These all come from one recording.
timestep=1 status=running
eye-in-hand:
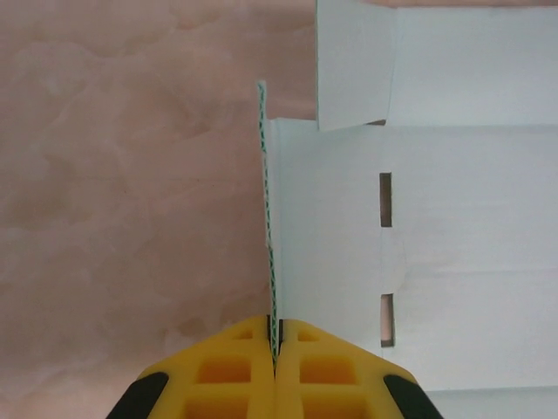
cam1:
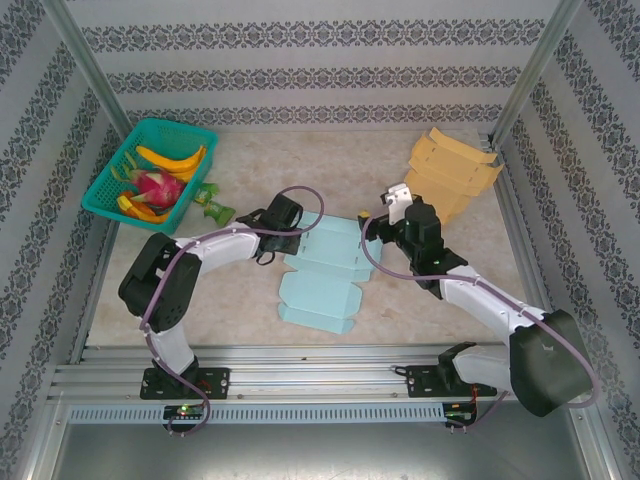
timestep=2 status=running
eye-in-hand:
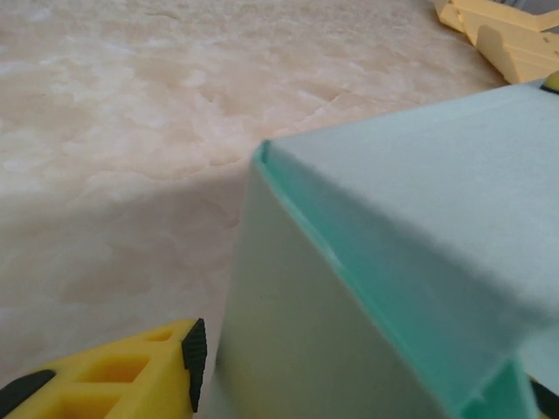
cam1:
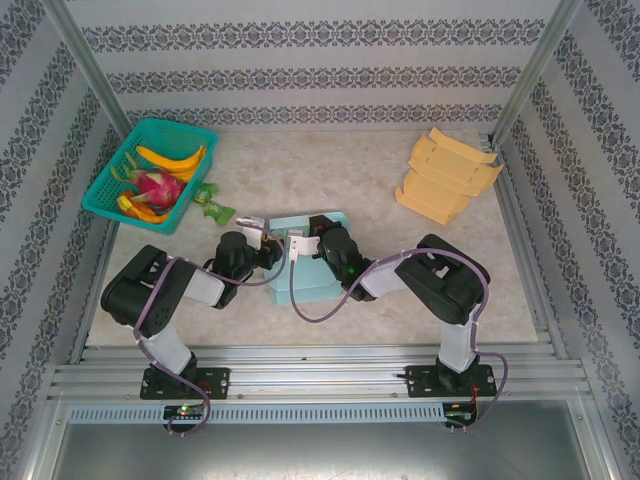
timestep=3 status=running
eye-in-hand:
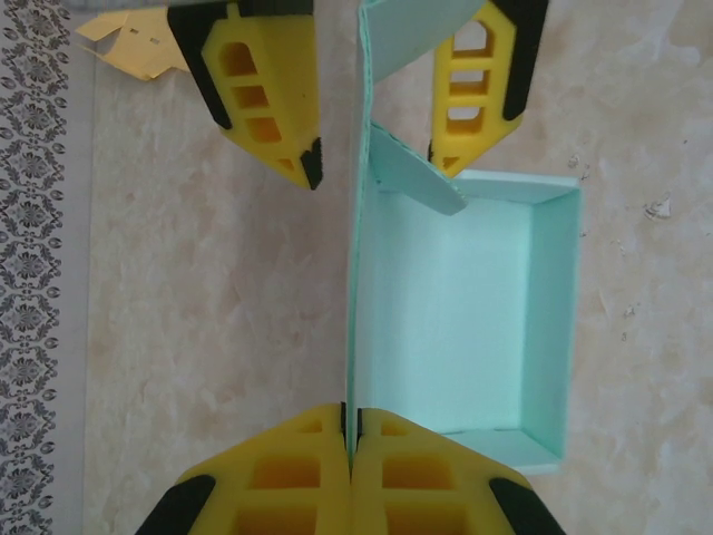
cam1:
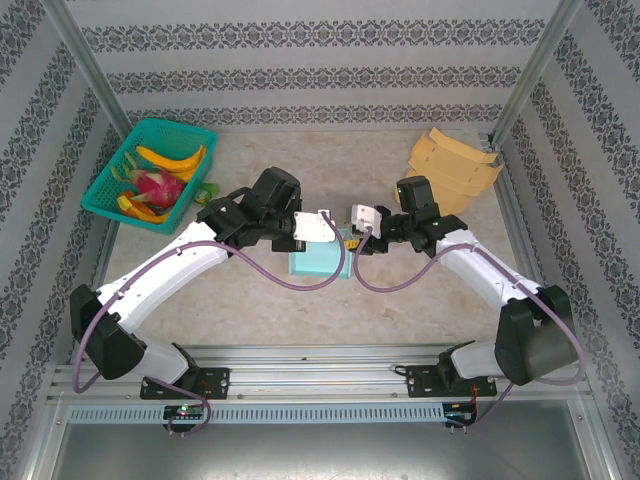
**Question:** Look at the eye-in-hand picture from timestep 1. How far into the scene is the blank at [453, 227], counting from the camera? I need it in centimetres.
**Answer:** About 13.0 cm.

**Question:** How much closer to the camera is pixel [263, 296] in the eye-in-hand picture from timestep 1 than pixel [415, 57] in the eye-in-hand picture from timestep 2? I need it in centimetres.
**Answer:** 24.1 cm.

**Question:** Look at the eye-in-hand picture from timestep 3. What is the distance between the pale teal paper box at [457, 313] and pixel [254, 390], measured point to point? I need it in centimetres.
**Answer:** About 22.5 cm.

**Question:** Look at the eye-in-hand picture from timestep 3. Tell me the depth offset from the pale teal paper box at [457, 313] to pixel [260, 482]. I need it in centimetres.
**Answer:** About -19.6 cm.

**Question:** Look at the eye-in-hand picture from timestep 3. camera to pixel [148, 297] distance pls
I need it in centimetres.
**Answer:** About 49.3 cm.

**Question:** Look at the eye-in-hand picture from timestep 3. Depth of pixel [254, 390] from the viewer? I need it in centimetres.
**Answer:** About 40.6 cm.

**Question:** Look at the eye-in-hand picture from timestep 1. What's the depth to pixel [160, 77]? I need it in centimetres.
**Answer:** About 13.7 cm.

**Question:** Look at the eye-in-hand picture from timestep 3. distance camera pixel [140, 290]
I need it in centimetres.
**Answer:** About 50.1 cm.

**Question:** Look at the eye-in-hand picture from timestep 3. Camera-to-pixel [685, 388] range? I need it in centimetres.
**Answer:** About 24.6 cm.

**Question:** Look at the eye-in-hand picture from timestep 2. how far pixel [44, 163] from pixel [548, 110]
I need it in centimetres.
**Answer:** About 21.1 cm.

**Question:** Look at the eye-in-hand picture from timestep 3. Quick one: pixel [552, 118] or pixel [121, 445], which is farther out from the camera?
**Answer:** Pixel [121, 445].

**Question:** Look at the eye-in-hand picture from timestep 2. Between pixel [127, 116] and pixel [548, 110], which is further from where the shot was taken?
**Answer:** Pixel [127, 116].

